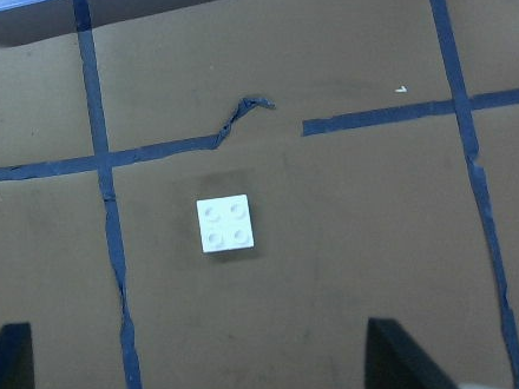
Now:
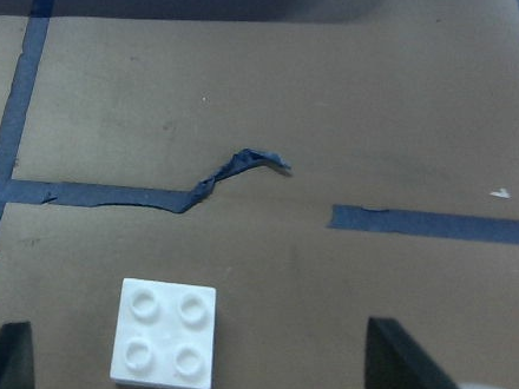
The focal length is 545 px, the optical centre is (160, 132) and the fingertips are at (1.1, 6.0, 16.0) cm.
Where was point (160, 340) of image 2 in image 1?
[223, 229]
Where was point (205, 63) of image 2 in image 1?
[205, 39]
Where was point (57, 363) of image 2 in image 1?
[171, 248]
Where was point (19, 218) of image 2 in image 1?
[123, 175]
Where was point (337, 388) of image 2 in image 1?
[317, 224]
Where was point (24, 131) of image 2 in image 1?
[105, 119]
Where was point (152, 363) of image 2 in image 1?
[223, 241]
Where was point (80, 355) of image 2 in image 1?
[182, 240]
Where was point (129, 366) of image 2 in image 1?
[211, 245]
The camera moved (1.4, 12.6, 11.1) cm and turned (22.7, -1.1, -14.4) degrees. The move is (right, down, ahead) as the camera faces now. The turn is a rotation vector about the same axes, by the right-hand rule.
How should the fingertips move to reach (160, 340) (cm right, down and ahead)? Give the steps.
Same point in image 1: (223, 229)
Lens distortion: small
With the camera's turn undone = (223, 229) rotated by (-22.7, 1.1, 14.4) degrees = (184, 499)
Parallax in y = 499 - 340 = 159 px
Pixels from centre = 499 - 132 = 367 px
Depth = (focal length × move down - pixels from centre × move ahead) / parallax = (545 × 12.6 - 367 × 11.1) / 159 = (6867 - 4073.7) / 159 = 2793.3 / 159 = 17.6 cm
Right of the camera = (x - centre x) × depth / focal length = (160 - 160) × 17.6 / 545 = 0.0 cm
Down from the camera = (y - centre y) × depth / focal length = (340 - 132) × 17.6 / 545 = 6.7 cm
From the fingertips = (right, down, depth) - fingertips = (0.0, 6.7, 17.6) - (1.1, 6.0, 16.0) = (-1.1, 0.7, 1.6) cm
Between the fingers? no
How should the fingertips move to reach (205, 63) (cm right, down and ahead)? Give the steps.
Same point in image 1: (205, 39)
Lens distortion: small
With the camera's turn undone = (205, 39) rotated by (-22.7, 1.1, 14.4) degrees = (211, 272)
Parallax in y = 272 - 63 = 209 px
Pixels from centre = 272 - 132 = 140 px
Depth = (focal length × move down - pixels from centre × move ahead) / parallax = (545 × 12.6 - 140 × 11.1) / 209 = (6867 - 1554) / 209 = 5313 / 209 = 25.4 cm
Right of the camera = (x - centre x) × depth / focal length = (205 - 160) × 25.4 / 545 = 2.1 cm
Down from the camera = (y - centre y) × depth / focal length = (63 - 132) × 25.4 / 545 = -3.2 cm
From the fingertips = (right, down, depth) - fingertips = (2.1, -3.2, 25.4) - (1.1, 6.0, 16.0) = (1.0, -9.2, 9.4) cm
Between the fingers? no
